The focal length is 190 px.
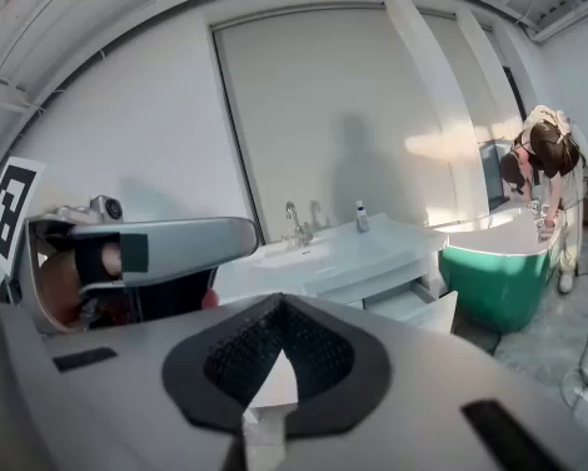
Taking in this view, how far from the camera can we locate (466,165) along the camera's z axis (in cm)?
101.0

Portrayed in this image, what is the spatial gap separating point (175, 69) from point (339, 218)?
4.687 feet

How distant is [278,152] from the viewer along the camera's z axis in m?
1.066

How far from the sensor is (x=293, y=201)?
1.125 meters

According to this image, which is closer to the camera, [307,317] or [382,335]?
[382,335]

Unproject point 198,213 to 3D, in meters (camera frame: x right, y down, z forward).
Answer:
(-0.538, -0.113, 0.991)

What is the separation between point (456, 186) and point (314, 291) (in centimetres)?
139.4

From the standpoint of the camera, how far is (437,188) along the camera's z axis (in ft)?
3.760

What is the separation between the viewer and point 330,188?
3.672ft

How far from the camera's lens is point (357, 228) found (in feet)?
3.272

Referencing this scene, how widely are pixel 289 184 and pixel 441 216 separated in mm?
1126

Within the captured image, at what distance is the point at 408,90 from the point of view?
39.55 inches

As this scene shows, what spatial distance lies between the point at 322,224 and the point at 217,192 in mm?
646

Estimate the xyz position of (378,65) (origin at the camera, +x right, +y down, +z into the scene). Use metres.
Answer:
(0.621, -1.192, 0.963)

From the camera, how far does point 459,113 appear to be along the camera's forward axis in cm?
87.6

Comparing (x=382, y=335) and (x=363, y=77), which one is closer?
(x=382, y=335)

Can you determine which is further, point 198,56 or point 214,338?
point 198,56

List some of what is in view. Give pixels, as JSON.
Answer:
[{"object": "drawer", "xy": [428, 305]}]
